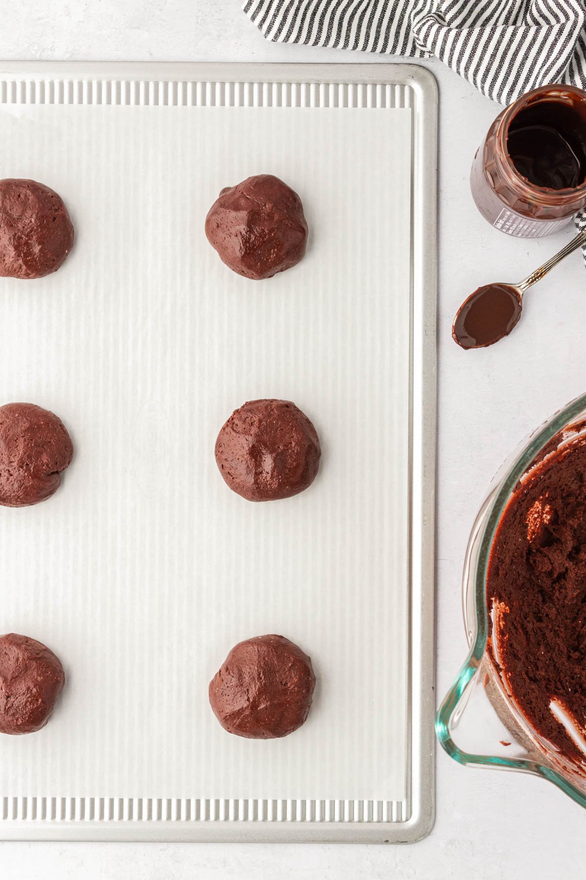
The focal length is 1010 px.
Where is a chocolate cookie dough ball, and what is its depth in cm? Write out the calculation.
Position in the image: (262, 688)
Edges: (224, 729), (301, 650)
Span in the image = sqrt((301 - 224)^2 + (729 - 650)^2) = 110 px
Actual span ≈ 4.8 cm
Distance = focal length * actual span / span in the image = 1010 * 4.8 / 110 = 44.1 cm
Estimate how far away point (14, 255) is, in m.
0.443
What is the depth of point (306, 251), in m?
0.459
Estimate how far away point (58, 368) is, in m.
0.459
